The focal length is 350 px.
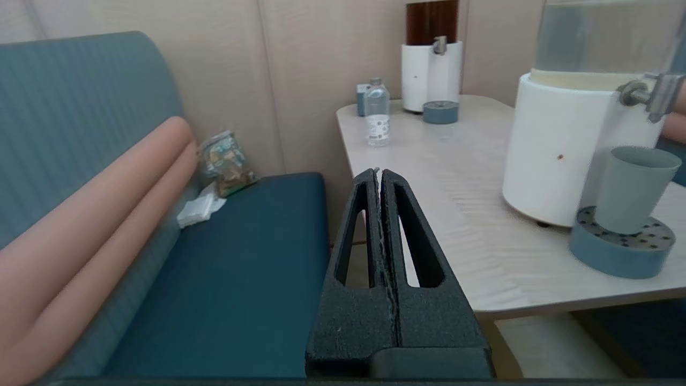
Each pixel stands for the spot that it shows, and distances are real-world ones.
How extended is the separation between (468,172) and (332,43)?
82.1 centimetres

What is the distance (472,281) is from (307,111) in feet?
3.655

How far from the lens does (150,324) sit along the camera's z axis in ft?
2.733

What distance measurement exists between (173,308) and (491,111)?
1141 millimetres

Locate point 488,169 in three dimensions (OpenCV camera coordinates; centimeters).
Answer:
(33.8, -6.5, 81.3)

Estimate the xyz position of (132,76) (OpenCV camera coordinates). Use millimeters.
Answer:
(-603, -345, 990)

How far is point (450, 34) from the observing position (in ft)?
3.699

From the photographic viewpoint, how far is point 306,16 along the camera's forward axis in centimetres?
128.0

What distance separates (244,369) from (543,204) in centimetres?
64.4

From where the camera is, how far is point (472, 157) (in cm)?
88.0

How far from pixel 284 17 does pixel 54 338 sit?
1163mm

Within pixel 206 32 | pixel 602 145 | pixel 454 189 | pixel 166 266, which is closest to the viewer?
pixel 602 145

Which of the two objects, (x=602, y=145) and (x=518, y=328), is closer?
(x=602, y=145)

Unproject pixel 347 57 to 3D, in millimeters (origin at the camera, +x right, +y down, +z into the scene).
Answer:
(15, -551, 1373)

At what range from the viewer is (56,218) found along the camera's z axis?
0.610 meters

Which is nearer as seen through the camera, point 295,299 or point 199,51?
point 295,299

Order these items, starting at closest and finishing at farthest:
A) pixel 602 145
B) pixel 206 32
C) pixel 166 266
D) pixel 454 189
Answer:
pixel 602 145, pixel 454 189, pixel 166 266, pixel 206 32

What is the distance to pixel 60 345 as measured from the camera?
0.556m

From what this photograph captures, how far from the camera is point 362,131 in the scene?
112.3cm

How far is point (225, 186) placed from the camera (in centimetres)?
137.8

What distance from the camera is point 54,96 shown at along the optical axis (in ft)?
2.237

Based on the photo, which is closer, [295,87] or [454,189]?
[454,189]

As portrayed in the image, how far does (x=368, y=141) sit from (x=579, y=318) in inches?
40.80
